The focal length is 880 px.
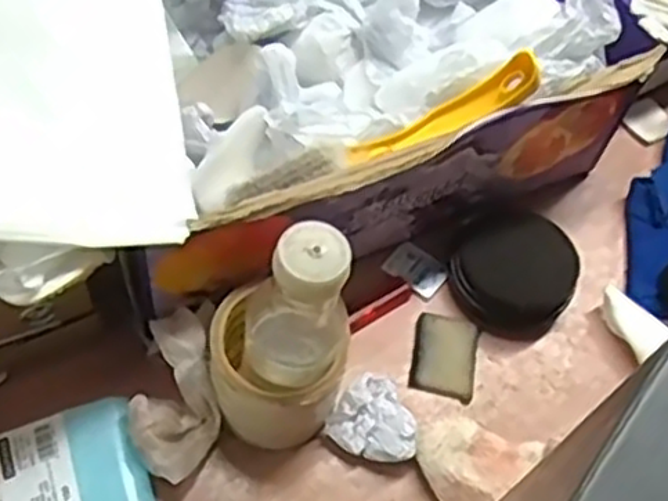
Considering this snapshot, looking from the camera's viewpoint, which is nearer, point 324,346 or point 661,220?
point 324,346

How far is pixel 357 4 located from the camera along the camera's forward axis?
2.161 feet

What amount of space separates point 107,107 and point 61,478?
0.787 ft

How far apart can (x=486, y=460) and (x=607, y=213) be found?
0.804 ft

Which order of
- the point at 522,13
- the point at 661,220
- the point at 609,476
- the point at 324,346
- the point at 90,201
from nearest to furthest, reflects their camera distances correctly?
the point at 609,476 < the point at 90,201 < the point at 324,346 < the point at 522,13 < the point at 661,220

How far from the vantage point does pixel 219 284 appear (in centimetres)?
59.5

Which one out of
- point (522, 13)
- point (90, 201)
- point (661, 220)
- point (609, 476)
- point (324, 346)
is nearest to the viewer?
point (609, 476)

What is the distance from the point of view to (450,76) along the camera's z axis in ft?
1.97

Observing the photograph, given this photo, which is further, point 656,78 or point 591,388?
point 656,78

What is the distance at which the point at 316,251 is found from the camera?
46.2 cm

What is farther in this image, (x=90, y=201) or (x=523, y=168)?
(x=523, y=168)

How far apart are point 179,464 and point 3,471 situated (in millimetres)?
118

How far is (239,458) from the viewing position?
1.949 feet

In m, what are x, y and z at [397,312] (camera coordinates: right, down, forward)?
(0.047, 0.046, 0.663)

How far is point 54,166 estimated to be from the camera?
0.51 meters

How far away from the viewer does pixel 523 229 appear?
0.67 m

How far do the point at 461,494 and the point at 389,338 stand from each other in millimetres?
130

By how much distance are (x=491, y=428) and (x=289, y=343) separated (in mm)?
167

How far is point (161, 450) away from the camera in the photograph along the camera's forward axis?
558mm

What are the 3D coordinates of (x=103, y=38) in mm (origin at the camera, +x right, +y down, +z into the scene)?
(-152, -139, 575)

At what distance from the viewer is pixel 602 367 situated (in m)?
0.66

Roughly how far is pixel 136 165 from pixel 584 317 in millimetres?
361

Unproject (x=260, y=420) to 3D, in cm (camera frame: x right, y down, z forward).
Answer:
(-4.9, 11.3, 59.1)
